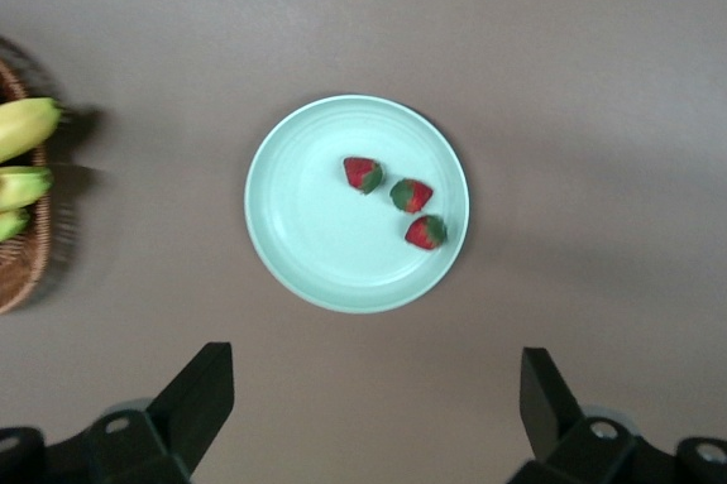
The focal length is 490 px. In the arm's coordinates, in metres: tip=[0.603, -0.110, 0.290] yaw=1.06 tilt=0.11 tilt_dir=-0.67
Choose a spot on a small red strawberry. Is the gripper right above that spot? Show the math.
Small red strawberry: at (411, 193)
Where the gripper would land: (402, 201)
Offset right in the picture ~ 0.009 m
Offset up in the picture ~ 0.007 m
Picture right, in the arm's axes = (cos(yaw), sin(yaw)) = (cos(1.06), sin(1.06)) = (0.489, 0.872)
Picture up, in the arm's axes = (-sin(yaw), cos(yaw)) = (-0.872, 0.489)
Move = offset right * picture right + offset up * picture up = 0.009 * (0.489, 0.872) + 0.007 * (-0.872, 0.489) = (-0.002, 0.011) m
Target = tip + move = (0.603, -0.110) + (-0.002, 0.011) = (0.601, -0.099) m
Length of the move = sqrt((-0.002)**2 + 0.011**2) = 0.011 m
Lined up (within 0.02 m)? 0.011 < 0.02, so yes
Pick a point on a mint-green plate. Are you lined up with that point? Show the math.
Mint-green plate: at (330, 240)
Where the gripper would land: (402, 201)
Offset right in the picture ~ -0.069 m
Offset up in the picture ~ -0.042 m
Picture right, in the arm's axes = (cos(yaw), sin(yaw)) = (cos(1.06), sin(1.06)) = (0.489, 0.872)
Picture up, in the arm's axes = (-sin(yaw), cos(yaw)) = (-0.872, 0.489)
Move = offset right * picture right + offset up * picture up = -0.069 * (0.489, 0.872) + (-0.042) * (-0.872, 0.489) = (0.003, -0.081) m
Target = tip + move = (0.603, -0.110) + (0.003, -0.081) = (0.606, -0.191) m
Length of the move = sqrt(0.003**2 + (-0.081)**2) = 0.081 m
Lined up (within 0.02 m)? 0.081 >= 0.02, so no
